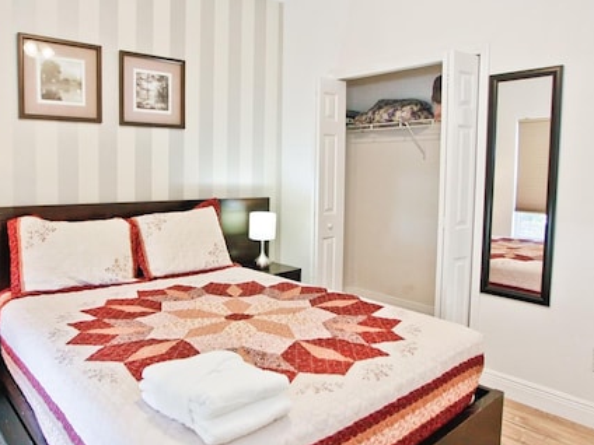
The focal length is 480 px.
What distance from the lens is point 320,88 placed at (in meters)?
3.52

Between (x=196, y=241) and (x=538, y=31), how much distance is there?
90.1 inches

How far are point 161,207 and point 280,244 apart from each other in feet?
4.21

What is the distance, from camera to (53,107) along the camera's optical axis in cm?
282

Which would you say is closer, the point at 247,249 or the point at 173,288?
the point at 173,288

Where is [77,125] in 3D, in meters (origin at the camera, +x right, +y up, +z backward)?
(-1.38, 0.61, -2.94)

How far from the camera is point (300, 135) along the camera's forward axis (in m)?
3.99

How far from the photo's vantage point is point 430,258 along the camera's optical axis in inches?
161

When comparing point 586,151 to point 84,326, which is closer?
point 84,326

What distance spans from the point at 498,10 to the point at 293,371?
7.86ft

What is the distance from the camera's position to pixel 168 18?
3310mm

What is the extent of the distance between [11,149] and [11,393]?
4.64 ft

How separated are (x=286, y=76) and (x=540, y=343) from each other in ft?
8.94

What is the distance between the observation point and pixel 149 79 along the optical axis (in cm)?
324

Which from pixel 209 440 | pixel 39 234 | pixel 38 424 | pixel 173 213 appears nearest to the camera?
pixel 209 440

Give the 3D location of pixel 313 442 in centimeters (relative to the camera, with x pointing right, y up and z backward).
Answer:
(4, -59, -133)

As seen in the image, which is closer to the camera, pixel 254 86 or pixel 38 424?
pixel 38 424

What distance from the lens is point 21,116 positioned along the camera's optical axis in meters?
2.70

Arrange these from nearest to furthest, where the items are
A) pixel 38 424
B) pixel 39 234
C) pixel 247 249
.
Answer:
pixel 38 424 < pixel 39 234 < pixel 247 249

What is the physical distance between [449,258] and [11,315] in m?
2.32

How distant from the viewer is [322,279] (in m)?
3.73

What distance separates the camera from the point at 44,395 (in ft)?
5.36

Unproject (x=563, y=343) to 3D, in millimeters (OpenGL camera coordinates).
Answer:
(1414, -642, -2689)
